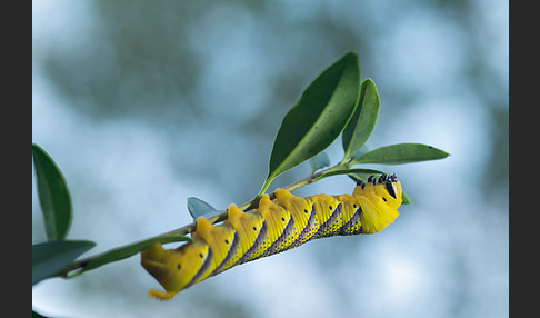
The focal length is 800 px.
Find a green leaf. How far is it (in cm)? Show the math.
Position in the image: (316, 117)
Opposite edges: (260, 192), (357, 57)
Size in pixels = sqrt((357 - 260)^2 + (192 - 57)^2) = 166 px
True size ≈ 6.0 cm
Depth = focal length * true size / size in pixels = 800 * 6.0 / 166 = 28.9 cm
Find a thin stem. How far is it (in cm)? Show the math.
Position in the image: (243, 206)
Opposite edges: (59, 275), (348, 166)
Size in pixels = sqrt((348 - 59)^2 + (275 - 166)^2) = 309 px
True size ≈ 12.4 cm
Depth = focal length * true size / size in pixels = 800 * 12.4 / 309 = 32.1 cm
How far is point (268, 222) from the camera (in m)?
0.366
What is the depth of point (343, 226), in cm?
42.1
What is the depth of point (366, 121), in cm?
34.2
